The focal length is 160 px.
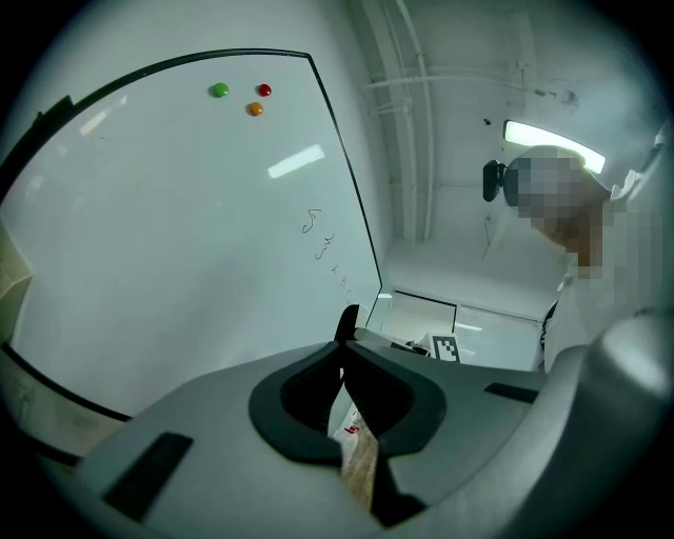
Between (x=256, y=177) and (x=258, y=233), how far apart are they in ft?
0.369

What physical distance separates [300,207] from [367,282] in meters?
0.571

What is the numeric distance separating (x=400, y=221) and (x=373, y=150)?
1446mm

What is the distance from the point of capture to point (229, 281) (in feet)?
0.855

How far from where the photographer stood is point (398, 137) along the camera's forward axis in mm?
1554

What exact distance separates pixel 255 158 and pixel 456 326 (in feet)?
8.252

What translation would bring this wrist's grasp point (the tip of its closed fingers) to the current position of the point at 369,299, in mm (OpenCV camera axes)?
(172, 143, 808)

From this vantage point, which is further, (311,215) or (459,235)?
(459,235)

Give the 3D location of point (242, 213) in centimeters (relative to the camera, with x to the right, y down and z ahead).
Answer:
(-17.9, -10.0, 26.4)

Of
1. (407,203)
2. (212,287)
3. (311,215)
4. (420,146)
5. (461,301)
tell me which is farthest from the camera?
(407,203)

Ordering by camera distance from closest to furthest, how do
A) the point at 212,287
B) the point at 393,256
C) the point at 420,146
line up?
1. the point at 212,287
2. the point at 420,146
3. the point at 393,256

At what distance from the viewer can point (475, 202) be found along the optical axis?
1.826 m

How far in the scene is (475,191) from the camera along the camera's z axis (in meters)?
1.707

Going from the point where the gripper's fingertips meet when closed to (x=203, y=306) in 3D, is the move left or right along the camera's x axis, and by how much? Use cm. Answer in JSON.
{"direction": "left", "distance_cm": 24.1}

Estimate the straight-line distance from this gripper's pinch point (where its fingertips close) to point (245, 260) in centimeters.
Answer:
26.6

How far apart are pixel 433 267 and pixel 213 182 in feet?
9.141

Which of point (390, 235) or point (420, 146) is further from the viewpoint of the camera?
point (390, 235)

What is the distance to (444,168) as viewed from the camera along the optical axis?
171.6 cm

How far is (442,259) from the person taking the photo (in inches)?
94.41

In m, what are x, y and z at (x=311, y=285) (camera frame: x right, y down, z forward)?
(-0.081, 0.058, 0.462)

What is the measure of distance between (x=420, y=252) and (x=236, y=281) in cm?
285.4

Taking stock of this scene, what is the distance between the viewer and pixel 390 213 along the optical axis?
8.180ft

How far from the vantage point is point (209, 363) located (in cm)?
22.7

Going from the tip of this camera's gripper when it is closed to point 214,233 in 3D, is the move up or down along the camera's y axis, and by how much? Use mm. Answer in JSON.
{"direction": "up", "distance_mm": 110}

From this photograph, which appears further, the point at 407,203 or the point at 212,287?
the point at 407,203

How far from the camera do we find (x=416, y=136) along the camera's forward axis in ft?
5.013

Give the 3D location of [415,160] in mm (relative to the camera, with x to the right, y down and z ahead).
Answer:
(930, -1284, 1611)
